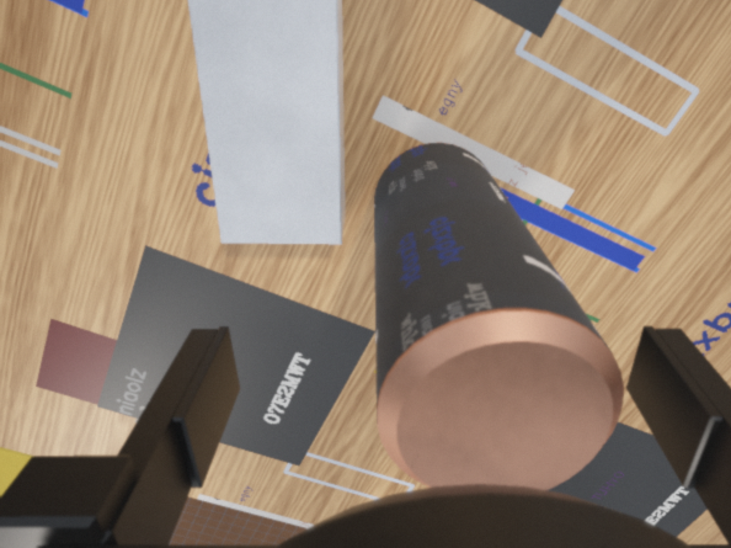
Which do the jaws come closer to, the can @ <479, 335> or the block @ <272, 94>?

The can

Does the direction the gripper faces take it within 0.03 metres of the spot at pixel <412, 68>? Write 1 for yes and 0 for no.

0

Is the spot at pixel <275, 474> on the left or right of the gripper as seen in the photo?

Left

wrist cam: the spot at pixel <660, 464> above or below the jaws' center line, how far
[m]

0.177 metres down

